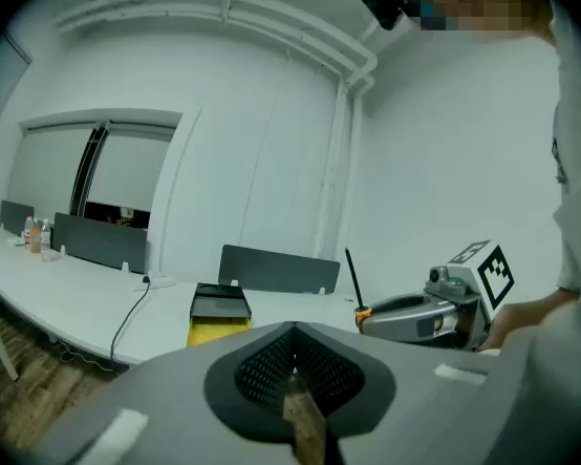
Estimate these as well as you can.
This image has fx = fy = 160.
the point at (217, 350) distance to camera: 0.058m.
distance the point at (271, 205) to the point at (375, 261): 0.789m.
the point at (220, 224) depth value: 0.933m.
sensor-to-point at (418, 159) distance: 0.829m.
